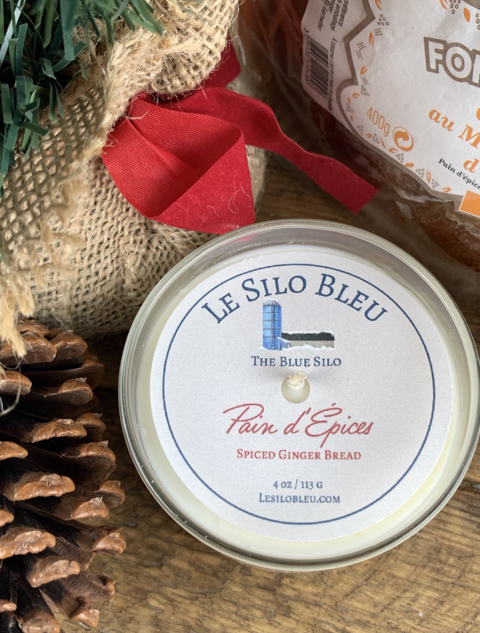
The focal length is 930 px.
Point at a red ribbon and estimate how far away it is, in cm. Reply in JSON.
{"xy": [209, 158], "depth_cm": 25.9}
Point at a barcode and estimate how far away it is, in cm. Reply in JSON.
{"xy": [317, 67], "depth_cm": 26.7}
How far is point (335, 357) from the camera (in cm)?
26.0
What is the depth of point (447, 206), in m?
0.258
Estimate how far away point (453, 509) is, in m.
0.269
